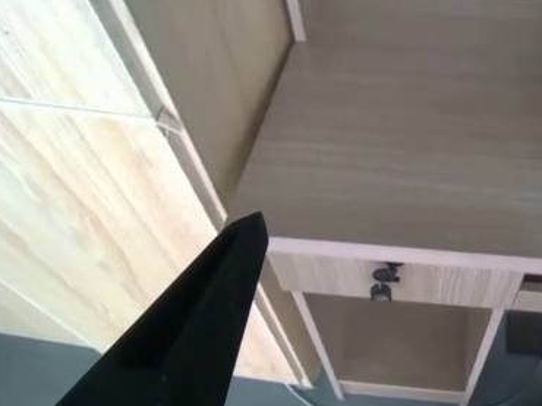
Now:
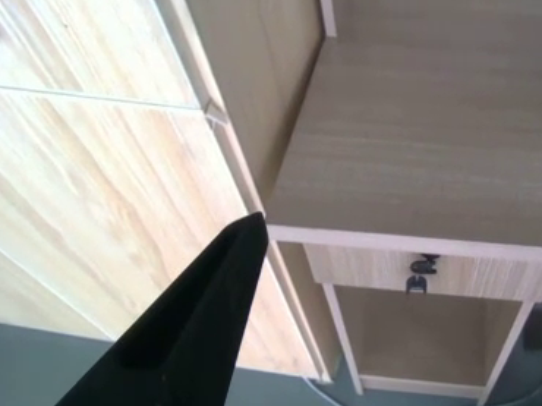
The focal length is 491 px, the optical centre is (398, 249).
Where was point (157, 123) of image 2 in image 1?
[110, 131]
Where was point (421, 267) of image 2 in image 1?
[383, 275]
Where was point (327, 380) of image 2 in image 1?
[308, 385]
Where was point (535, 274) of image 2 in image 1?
[500, 282]
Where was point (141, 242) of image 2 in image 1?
[107, 249]
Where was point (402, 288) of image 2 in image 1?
[367, 295]
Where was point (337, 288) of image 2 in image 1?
[306, 295]
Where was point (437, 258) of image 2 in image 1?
[400, 266]
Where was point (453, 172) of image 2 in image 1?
[416, 178]
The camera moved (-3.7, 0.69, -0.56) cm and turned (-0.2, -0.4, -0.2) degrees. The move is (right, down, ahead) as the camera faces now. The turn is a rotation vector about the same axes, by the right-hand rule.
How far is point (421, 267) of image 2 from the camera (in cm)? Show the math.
Same point in image 1: (383, 275)
Lens distortion: small
Without the rotation = (383, 275) rotated by (0.2, 0.4, 0.2) degrees = (386, 273)
Parallax in x = 386 - 421 = -35 px
Pixels from centre = 386 - 398 = -12 px
Depth = (focal length · move right - pixels from centre · move ahead) / parallax = (491 · (-3.7) - (-12) · (-0.56)) / (-35) = (-1816.7 - 6.72) / (-35) = -1823.42 / (-35) = 52.1 cm
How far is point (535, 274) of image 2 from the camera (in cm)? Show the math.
Same point in image 1: (500, 282)
Lens distortion: small
Without the rotation = (500, 282) rotated by (0.2, 0.4, 0.2) degrees = (503, 281)
Parallax in x = 503 - 535 = -32 px
Pixels from centre = 503 - 398 = 105 px
Depth = (focal length · move right - pixels from centre · move ahead) / parallax = (491 · (-3.7) - 105 · (-0.56)) / (-32) = (-1816.7 - (-58.8)) / (-32) = -1757.9 / (-32) = 54.9 cm
